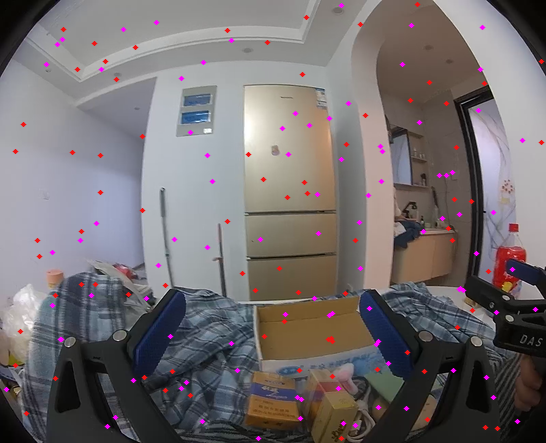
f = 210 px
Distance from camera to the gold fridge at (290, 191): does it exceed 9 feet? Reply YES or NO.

NO

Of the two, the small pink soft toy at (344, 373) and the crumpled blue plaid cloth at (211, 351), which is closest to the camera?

small pink soft toy

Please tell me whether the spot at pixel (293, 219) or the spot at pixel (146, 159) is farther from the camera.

spot at pixel (146, 159)

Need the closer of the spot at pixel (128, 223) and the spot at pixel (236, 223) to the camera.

spot at pixel (236, 223)

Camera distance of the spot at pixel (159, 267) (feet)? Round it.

5

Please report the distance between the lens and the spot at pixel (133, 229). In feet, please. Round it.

10

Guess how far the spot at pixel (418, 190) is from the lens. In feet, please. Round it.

6

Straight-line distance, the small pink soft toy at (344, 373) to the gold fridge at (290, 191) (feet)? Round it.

3

